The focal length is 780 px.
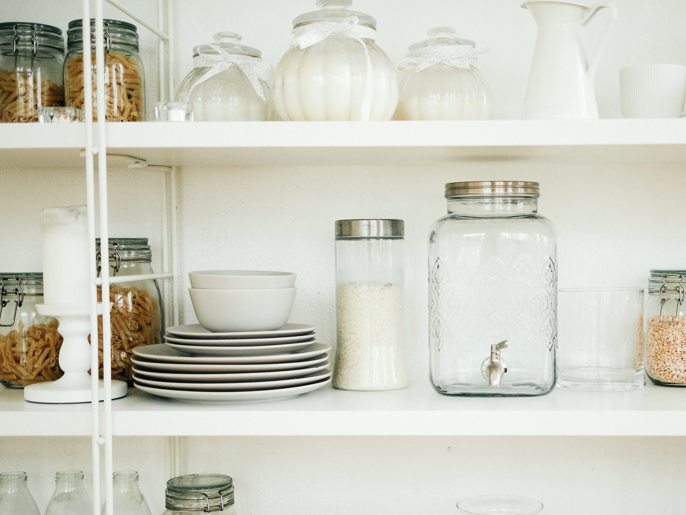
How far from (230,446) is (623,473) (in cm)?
74

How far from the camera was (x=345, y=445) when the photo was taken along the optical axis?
57.7 inches

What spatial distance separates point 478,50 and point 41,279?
826 mm

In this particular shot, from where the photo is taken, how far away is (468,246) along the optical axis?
1.28 meters

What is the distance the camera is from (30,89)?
4.49 ft

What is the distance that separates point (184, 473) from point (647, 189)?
3.33 ft

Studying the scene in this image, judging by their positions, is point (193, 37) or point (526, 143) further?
point (193, 37)

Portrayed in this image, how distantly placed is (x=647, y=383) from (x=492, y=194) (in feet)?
1.48

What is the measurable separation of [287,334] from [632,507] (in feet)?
2.39

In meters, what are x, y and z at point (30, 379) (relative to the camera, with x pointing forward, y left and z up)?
(1.38, 0.52, -0.21)

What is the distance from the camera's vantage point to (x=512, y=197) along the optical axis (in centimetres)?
123

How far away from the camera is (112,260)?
1.40m

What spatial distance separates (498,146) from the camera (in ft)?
3.64

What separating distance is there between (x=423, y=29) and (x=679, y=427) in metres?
0.84

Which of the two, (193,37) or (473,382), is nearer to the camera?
(473,382)

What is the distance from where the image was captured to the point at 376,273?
135cm

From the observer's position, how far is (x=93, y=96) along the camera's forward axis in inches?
50.0

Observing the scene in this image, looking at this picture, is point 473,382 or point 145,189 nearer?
point 473,382

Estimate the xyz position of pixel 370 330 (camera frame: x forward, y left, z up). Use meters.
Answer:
(1.29, -0.05, -0.12)

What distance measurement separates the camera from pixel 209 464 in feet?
4.90

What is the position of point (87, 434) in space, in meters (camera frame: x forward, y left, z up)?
(1.16, 0.36, -0.26)
